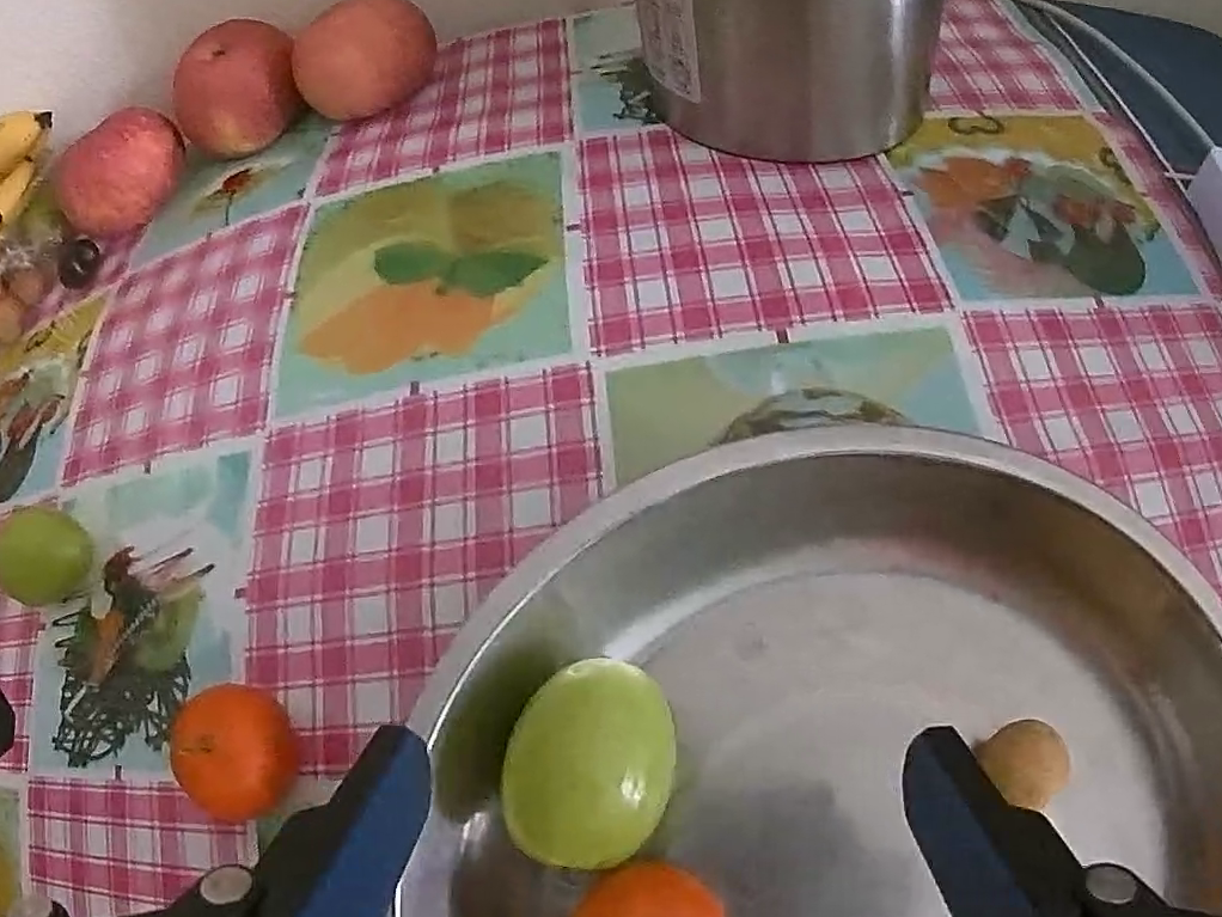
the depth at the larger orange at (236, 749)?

16.5 cm.

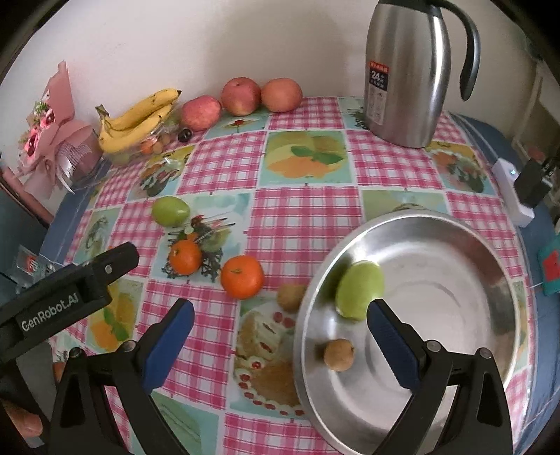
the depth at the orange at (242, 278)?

17.3 cm.

